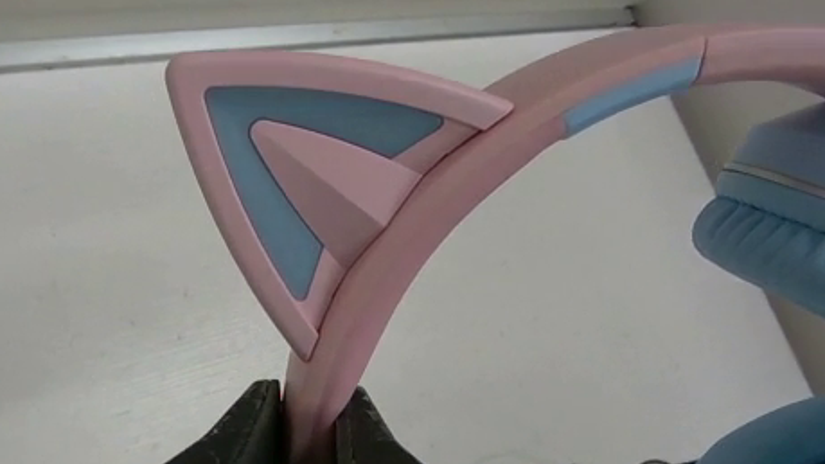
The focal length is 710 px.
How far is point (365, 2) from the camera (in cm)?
66.4
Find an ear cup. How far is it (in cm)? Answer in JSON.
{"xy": [813, 216], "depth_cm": 12.6}
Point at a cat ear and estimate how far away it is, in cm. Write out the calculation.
Position in the image: (310, 144)
Edges: (191, 54), (391, 218)
Apparent size = √((391 − 191)² + (218 − 54)²) = 259 px
Physical size ≈ 4.0 cm
Depth = focal length × physical size ÷ apparent size = 710 × 4.0 ÷ 259 = 11.0 cm
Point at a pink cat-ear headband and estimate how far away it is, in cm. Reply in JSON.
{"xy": [337, 166], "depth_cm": 11.3}
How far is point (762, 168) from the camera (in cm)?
13.5
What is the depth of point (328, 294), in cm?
12.0
